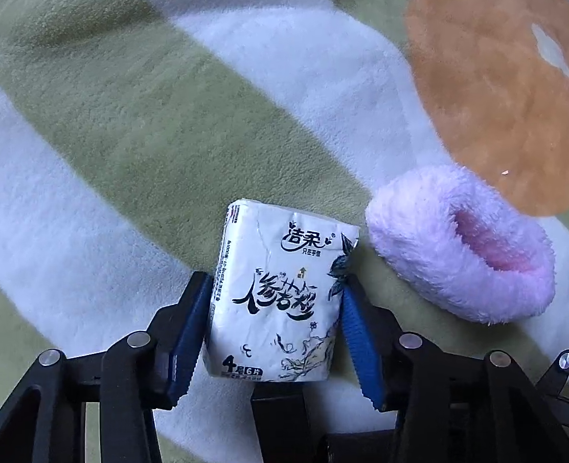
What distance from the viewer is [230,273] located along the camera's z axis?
95 millimetres

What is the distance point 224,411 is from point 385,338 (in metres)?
0.07

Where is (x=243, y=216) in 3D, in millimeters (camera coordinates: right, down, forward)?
(-12, -4, 95)

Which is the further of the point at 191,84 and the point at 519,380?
the point at 191,84

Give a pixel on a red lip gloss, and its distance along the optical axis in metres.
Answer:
(289, 462), 0.096 metres

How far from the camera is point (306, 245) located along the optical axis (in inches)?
3.93

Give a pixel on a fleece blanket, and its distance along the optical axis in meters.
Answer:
(122, 103), 0.095 meters

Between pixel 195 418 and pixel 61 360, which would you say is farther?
pixel 195 418

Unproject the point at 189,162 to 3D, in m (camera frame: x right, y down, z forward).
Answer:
(-0.033, -0.024, 0.104)

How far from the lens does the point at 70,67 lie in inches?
3.35

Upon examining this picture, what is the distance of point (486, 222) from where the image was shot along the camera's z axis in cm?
9.3

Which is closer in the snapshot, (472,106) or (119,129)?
(119,129)

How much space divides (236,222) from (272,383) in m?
0.06

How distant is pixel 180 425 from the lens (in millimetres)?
105

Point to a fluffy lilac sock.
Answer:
(464, 241)

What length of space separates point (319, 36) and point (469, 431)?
0.15 meters

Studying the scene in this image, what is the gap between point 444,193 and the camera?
9.0cm

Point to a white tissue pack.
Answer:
(281,292)

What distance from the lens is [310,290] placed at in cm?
10.0

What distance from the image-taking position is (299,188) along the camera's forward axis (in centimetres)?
11.3

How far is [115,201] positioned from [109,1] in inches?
3.17
